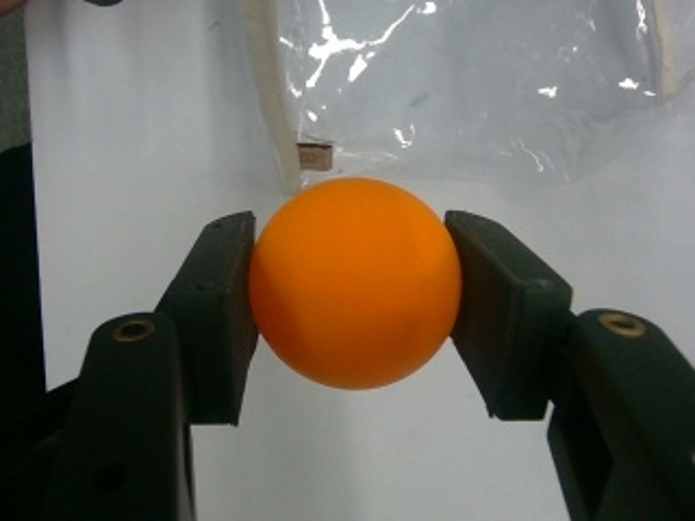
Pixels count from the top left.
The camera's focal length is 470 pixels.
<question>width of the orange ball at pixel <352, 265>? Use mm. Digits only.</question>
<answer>42</answer>
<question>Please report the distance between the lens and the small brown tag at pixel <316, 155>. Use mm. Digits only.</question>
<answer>235</answer>
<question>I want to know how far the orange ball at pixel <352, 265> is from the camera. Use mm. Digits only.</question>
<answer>89</answer>
